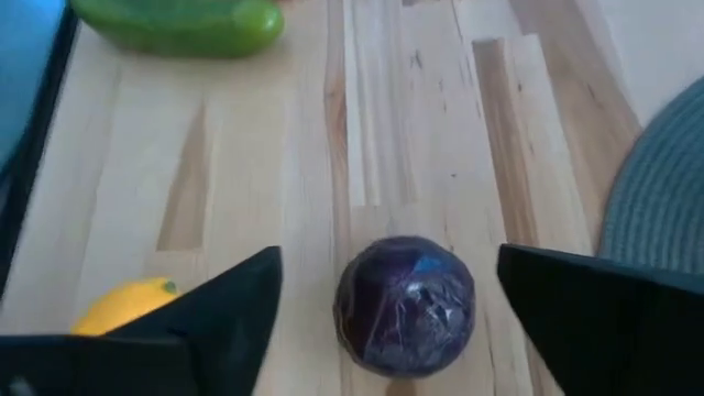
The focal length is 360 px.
Along the tool axis, the green fruit sits beyond the tool tip by 18 centimetres.
To bring the tool in line with the small yellow lemon, nudge it left.
Along the gripper's pointing direction, the small yellow lemon lies ahead of the fingertips by 5 centimetres.
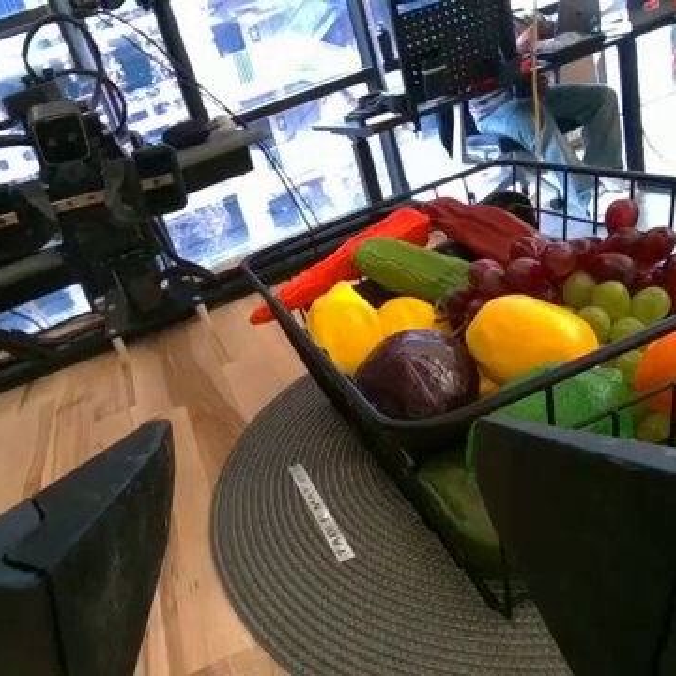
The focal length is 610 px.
Along the tool axis, the green cucumber sits beyond the tool tip by 30 centimetres.
To bring the tool in line with the green cucumber, nudge it right.
